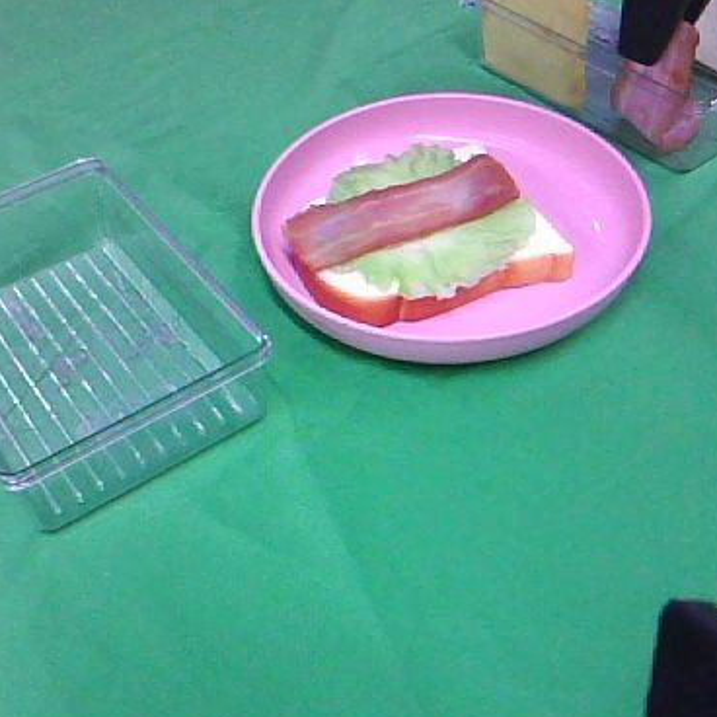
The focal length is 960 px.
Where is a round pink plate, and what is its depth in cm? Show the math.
Location: (567, 170)
Edge pixels: (252, 228), (649, 228)
Apparent size = 649 - 252 = 397 px
Physical size ≈ 20.8 cm
Distance from the camera = focal length · physical size / apparent size = 960 · 20.8 / 397 = 50.3 cm
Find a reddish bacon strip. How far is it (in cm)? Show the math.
Location: (330, 234)
Edge pixels: (291, 246), (510, 175)
Apparent size = √((510 - 291)² + (246 - 175)²) = 230 px
Physical size ≈ 12.6 cm
Distance from the camera = focal length · physical size / apparent size = 960 · 12.6 / 230 = 52.6 cm
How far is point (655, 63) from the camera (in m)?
0.536
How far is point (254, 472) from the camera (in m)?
0.451
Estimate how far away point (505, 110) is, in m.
0.575
